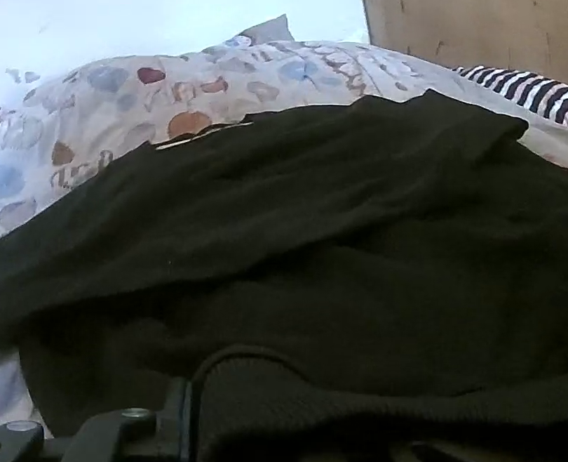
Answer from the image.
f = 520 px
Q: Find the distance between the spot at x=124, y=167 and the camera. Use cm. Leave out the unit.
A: 55.7
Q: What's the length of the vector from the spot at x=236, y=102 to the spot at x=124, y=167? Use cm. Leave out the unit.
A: 21.9
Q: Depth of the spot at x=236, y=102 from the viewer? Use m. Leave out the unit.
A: 0.713
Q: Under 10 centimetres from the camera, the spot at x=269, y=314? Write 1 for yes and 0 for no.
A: 0
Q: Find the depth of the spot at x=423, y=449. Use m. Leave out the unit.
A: 0.089
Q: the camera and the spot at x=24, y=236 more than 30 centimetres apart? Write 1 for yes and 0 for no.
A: 1
